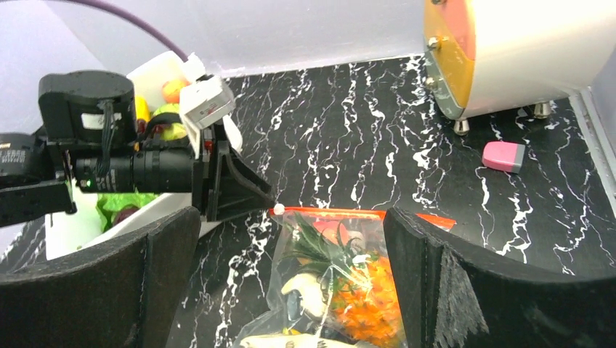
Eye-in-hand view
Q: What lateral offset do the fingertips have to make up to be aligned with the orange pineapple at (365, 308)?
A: My estimate is 0.068 m right.
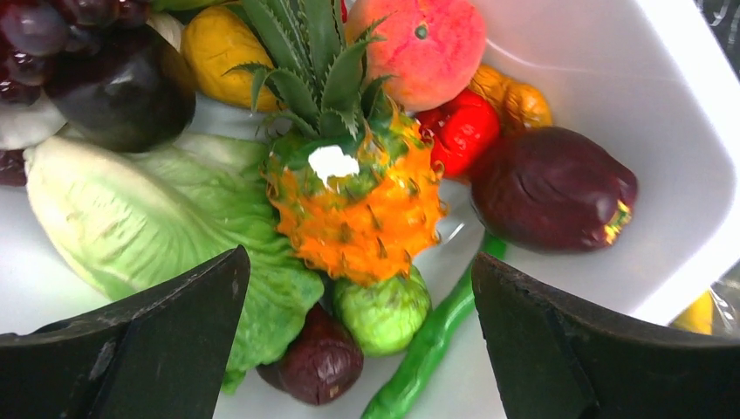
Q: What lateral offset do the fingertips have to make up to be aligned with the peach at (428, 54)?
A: My estimate is 0.036 m right.
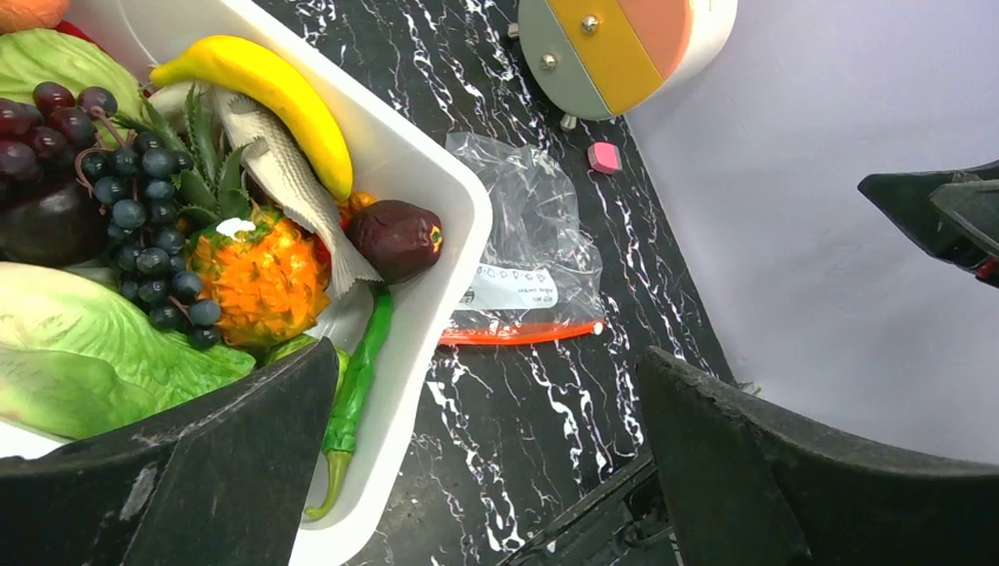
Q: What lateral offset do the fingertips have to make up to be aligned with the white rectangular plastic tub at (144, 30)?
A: My estimate is 0.271 m left.
